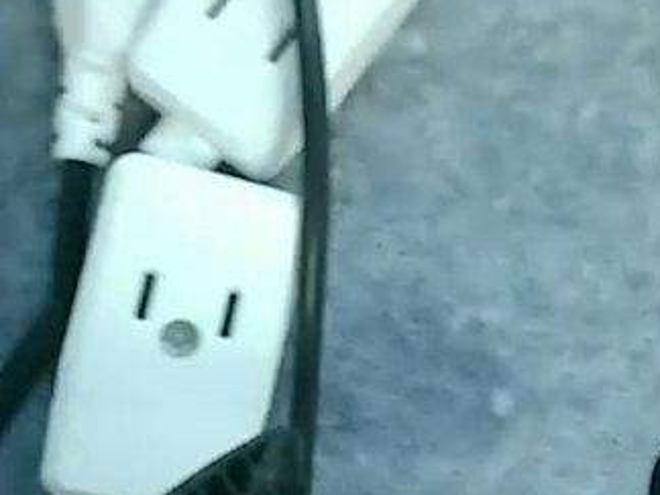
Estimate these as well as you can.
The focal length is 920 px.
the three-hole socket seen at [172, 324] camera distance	12.8 cm
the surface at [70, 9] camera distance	14.3 cm
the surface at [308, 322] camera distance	13.5 cm
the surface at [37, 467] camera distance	14.6 cm
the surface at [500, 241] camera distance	15.4 cm
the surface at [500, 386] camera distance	15.0 cm
